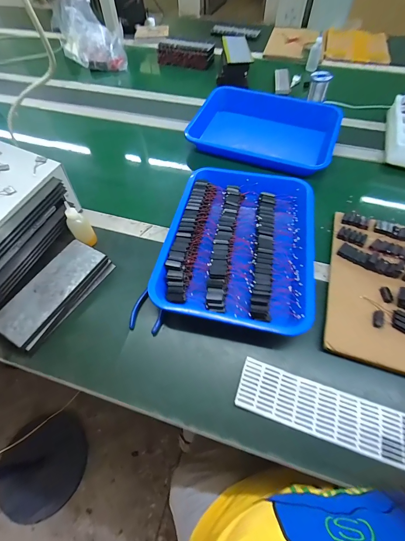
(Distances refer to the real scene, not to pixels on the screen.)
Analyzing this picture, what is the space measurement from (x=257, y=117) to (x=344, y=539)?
88.3cm

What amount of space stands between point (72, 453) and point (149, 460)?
0.29 meters

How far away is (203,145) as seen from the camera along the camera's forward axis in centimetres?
69.5

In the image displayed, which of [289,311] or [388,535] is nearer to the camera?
[388,535]

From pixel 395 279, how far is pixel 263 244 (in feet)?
0.77

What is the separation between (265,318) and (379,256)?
0.25 meters

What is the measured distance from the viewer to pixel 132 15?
1.17 m

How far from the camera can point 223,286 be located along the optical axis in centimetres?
42.6

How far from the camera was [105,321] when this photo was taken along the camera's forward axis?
49.1 centimetres

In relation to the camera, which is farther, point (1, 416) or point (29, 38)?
point (29, 38)

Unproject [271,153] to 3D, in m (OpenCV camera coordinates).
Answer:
(0.216, -0.364, 0.816)

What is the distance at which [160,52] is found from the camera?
3.244ft

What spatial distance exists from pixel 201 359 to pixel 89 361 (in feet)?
0.71

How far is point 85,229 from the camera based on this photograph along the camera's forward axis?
496mm

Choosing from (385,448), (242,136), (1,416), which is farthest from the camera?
(1,416)

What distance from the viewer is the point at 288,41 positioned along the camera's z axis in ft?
3.62

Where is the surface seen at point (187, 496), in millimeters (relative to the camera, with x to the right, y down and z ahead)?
(-29, 421, 466)

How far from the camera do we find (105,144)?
1.69 m

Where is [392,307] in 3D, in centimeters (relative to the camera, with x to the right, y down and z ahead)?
(31.2, 6.1, 42.5)

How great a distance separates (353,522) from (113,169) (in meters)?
1.97

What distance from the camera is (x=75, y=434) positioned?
95.8cm

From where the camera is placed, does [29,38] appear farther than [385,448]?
Yes

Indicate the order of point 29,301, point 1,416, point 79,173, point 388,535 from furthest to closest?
point 79,173 > point 1,416 > point 29,301 > point 388,535
